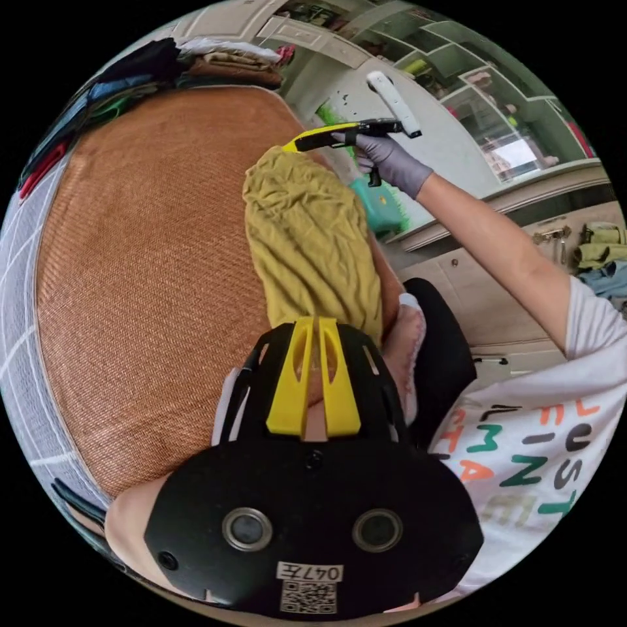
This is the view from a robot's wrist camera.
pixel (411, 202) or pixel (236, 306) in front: Pixel (236, 306)
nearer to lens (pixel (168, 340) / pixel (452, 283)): Pixel (168, 340)
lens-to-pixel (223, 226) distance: 14.8 inches
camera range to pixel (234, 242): 15.1 inches
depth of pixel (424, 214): 57.3 inches
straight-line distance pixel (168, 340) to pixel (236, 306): 6.3 inches
